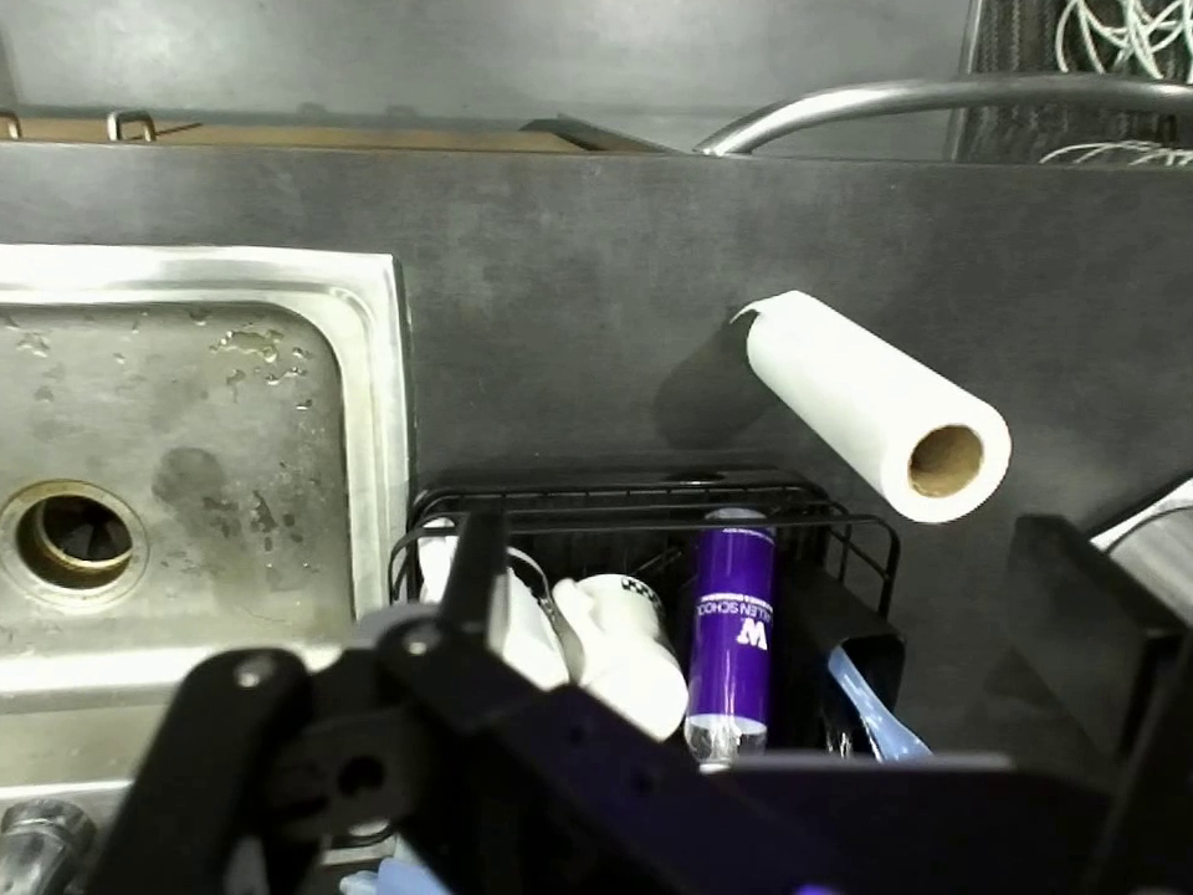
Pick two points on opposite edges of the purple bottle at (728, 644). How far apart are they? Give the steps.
Actual size ≈ 4.6 cm
Edges: (692, 643), (772, 646)
Size in the image = √((772 − 692)² + (646 − 643)²) = 80 px
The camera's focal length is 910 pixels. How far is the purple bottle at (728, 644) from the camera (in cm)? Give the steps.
Depth = focal length × actual size ÷ size in the image = 910 × 4.6 ÷ 80 = 52.3 cm
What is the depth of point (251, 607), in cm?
77.0
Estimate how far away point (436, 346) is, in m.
0.58
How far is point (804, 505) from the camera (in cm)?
58.8
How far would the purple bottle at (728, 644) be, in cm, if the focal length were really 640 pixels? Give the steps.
Depth = focal length × actual size ÷ size in the image = 640 × 4.6 ÷ 80 = 36.8 cm
